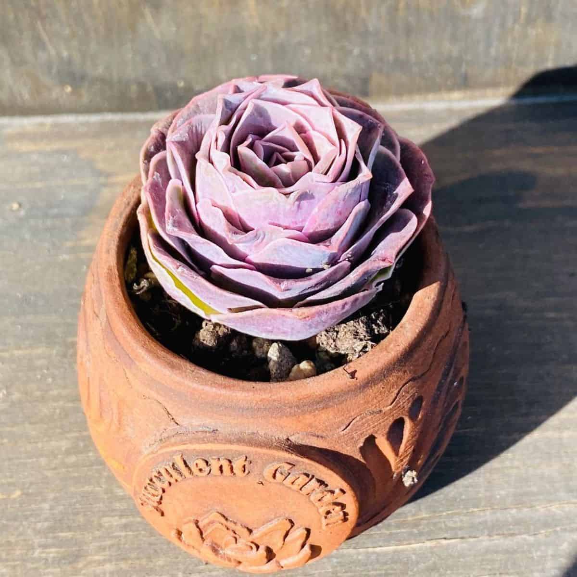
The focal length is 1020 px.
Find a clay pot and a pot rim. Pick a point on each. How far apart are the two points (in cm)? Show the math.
Clay pot: at (268, 432), depth ≈ 21.8 cm
Pot rim: at (260, 390), depth ≈ 21.6 cm
Offset across the image ≈ 0.9 cm
Depth offset = 21.8 - 21.6 = 0.2 cm
Distance = sqrt(offset across the image^2 + depth offset^2) = sqrt(0.9^2 + 0.2^2) = 0.9 cm
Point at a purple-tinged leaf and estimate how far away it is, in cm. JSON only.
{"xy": [294, 318], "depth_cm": 21.4}
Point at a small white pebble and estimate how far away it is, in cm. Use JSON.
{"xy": [280, 361], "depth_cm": 23.3}
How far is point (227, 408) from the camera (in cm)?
21.6
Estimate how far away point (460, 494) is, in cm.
28.4
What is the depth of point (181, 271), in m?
0.213
